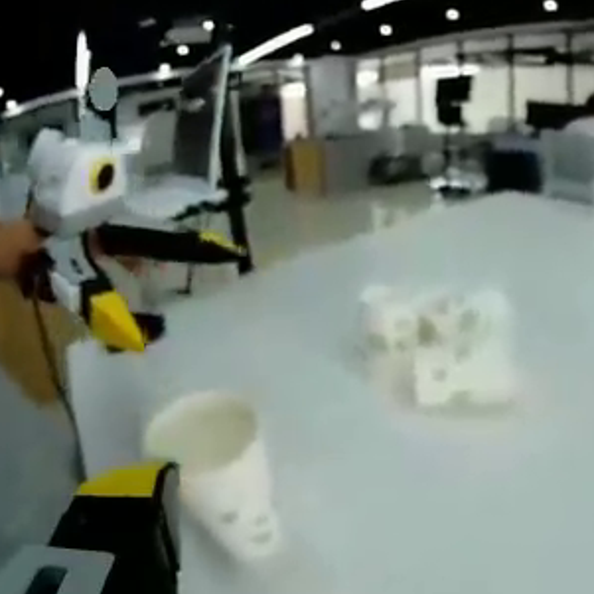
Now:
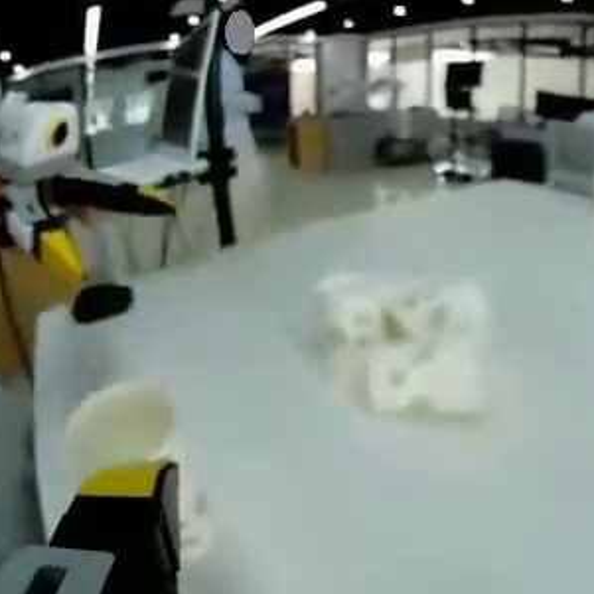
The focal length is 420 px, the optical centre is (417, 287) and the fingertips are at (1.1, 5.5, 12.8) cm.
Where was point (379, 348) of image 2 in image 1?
[419, 350]
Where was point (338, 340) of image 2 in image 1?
[378, 345]
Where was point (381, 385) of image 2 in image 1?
[426, 382]
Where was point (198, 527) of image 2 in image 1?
[270, 524]
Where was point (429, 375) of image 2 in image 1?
[467, 371]
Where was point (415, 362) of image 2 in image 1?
[456, 359]
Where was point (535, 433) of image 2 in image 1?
[563, 419]
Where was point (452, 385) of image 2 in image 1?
[488, 379]
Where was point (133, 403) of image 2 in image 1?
[213, 412]
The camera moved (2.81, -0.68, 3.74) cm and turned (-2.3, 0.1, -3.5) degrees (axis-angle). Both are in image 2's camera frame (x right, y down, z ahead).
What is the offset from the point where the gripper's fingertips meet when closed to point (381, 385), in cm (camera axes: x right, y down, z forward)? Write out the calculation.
Match in image 1: (426, 382)
Lens distortion: small
With the camera's turn undone = (426, 382) rotated by (2.3, -0.1, 3.5) degrees = (420, 365)
Parallax in x = 420 - 381 = 39 px
Pixels from centre = 420 - 417 = 3 px
Depth = (focal length * move right - pixels from centre * move ahead) / parallax = (420 * 2.81 - 3 * 3.74) / 39 = (1180.2 - 11.22) / 39 = 1168.98 / 39 = 30.0 cm
Right of the camera: about -2.6 cm
Down from the camera: about 7.2 cm
Offset = (right, down, depth) - fingertips = (-2.6, 7.2, 30.0) - (1.1, 5.5, 12.8) = (-3.7, 1.7, 17.2) cm
Between the fingers? no
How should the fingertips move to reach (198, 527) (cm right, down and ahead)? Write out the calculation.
Match in image 1: (270, 524)
Lens distortion: too large to triangulate
Depth: about 18.3 cm
Right of the camera: about -12.3 cm
Down from the camera: about 13.5 cm
Offset = (right, down, depth) - fingertips = (-12.3, 13.5, 18.3) - (1.1, 5.5, 12.8) = (-13.4, 8.0, 5.5) cm
Between the fingers? no
